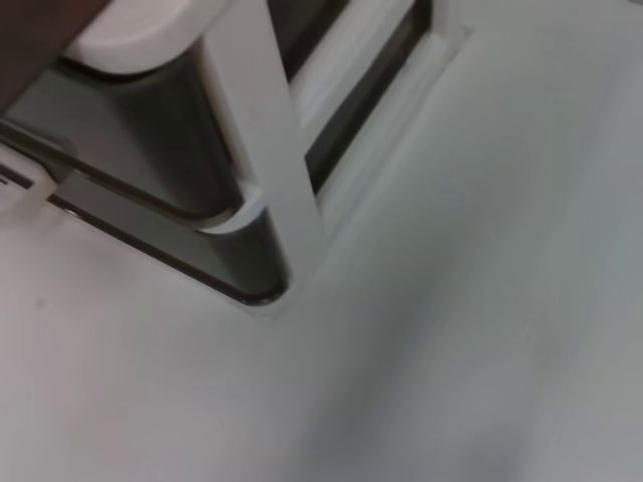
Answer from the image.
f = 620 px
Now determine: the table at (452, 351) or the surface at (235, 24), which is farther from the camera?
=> table at (452, 351)
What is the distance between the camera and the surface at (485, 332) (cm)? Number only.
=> 31.8
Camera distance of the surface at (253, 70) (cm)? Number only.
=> 19.5
